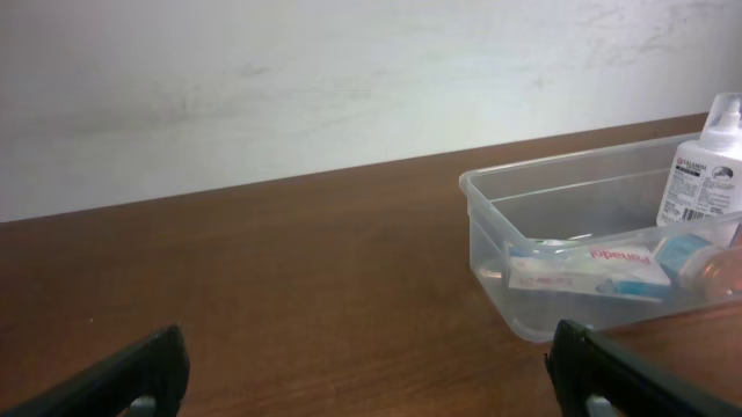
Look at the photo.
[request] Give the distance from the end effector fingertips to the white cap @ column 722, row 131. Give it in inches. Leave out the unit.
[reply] 15.7
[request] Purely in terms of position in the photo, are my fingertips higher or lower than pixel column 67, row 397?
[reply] higher
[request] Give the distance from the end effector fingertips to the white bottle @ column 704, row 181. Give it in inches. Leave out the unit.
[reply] 15.7
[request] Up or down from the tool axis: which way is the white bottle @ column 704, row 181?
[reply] down
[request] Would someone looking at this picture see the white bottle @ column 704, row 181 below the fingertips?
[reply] no
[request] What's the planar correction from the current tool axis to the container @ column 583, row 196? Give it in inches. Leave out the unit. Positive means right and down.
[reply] (8.5, 3.3)
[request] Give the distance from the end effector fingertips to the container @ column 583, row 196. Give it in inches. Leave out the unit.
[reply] 14.3
